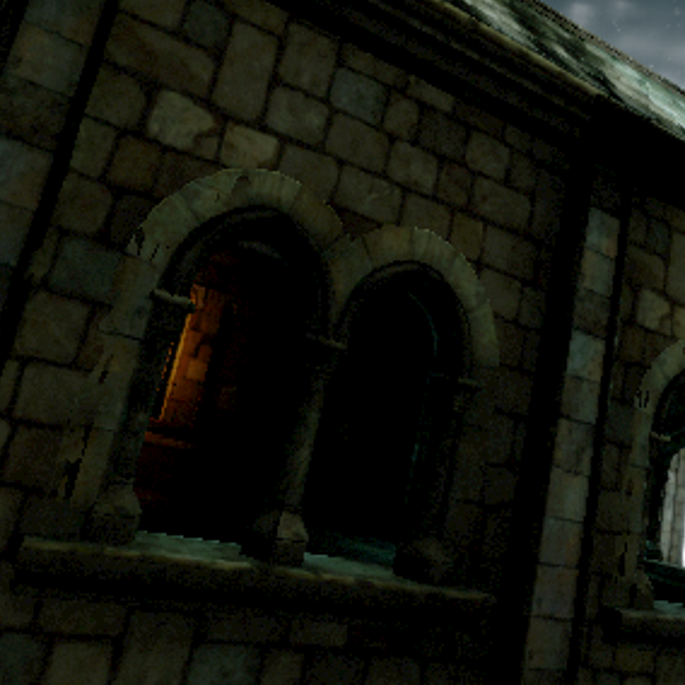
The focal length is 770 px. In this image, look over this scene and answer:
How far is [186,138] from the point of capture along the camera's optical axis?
4.02m

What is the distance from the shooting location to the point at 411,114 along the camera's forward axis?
4.71 metres

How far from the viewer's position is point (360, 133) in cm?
453

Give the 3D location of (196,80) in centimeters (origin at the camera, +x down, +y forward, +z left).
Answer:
(-143, 403, 78)

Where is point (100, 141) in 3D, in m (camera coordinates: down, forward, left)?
(-1.03, 3.81, 1.20)

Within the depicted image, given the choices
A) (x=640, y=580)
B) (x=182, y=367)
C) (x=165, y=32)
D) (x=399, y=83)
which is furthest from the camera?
(x=182, y=367)

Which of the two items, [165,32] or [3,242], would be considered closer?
[3,242]

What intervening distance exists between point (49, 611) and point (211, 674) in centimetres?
88

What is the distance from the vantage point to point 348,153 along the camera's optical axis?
449cm

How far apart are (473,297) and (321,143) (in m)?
1.40

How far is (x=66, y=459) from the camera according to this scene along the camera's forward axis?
3772mm

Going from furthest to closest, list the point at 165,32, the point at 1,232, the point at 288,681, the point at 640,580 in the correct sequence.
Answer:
the point at 640,580, the point at 288,681, the point at 165,32, the point at 1,232

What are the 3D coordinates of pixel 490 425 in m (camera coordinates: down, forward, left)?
(0.49, 5.00, -0.96)

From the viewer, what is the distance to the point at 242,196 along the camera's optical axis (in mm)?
4165

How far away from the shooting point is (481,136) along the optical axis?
16.3 feet

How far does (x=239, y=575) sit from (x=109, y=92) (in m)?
2.48

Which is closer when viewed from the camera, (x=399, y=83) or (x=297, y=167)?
(x=297, y=167)

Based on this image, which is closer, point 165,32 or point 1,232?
point 1,232

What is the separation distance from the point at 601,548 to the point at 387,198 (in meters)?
2.84

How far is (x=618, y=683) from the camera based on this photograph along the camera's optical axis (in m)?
5.54

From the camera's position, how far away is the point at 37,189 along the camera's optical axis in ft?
12.1

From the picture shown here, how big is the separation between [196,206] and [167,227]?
0.64 feet

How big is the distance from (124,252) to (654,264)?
3987 mm
